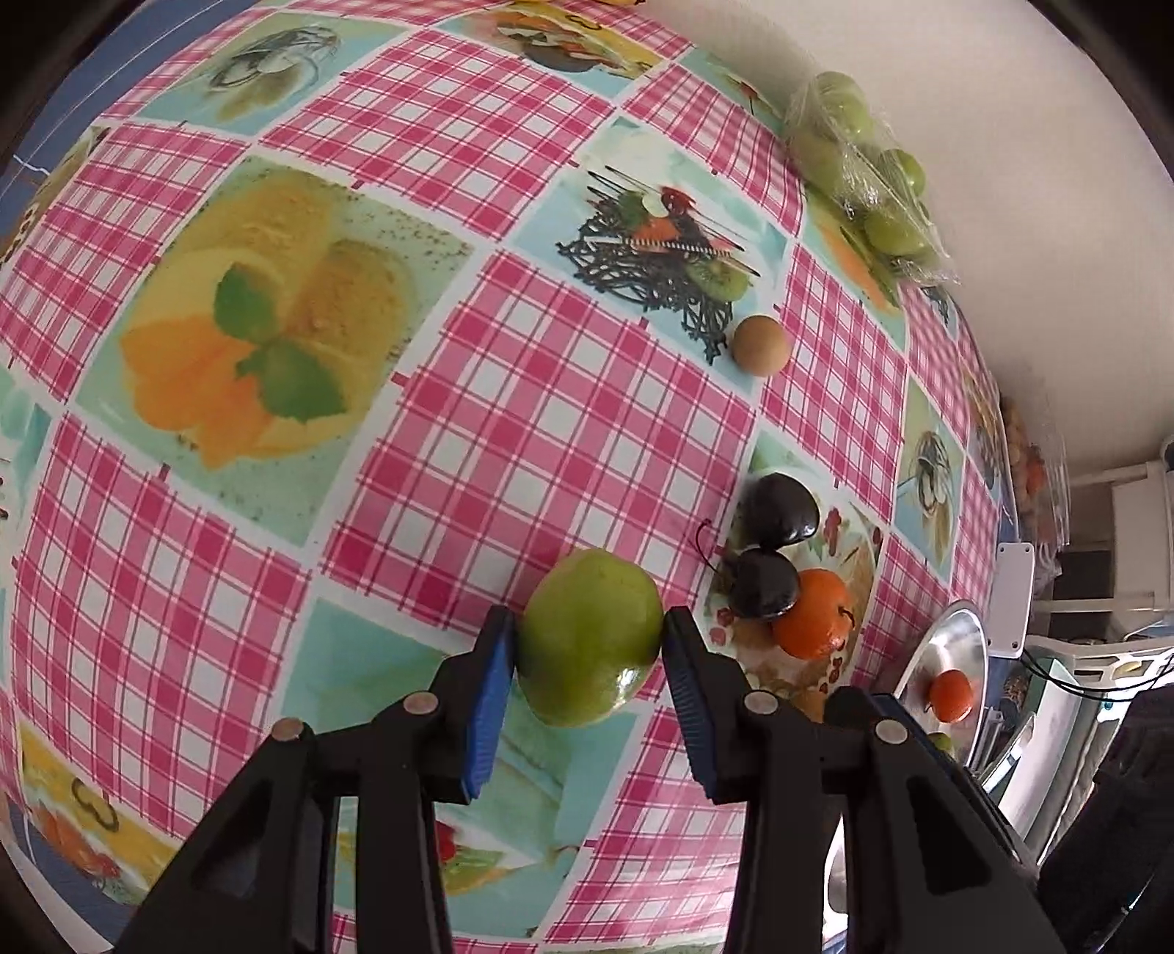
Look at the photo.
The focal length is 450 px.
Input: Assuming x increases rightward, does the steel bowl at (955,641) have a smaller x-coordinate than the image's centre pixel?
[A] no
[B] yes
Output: [A]
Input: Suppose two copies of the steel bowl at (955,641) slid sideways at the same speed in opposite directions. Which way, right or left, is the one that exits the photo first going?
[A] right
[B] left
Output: [A]
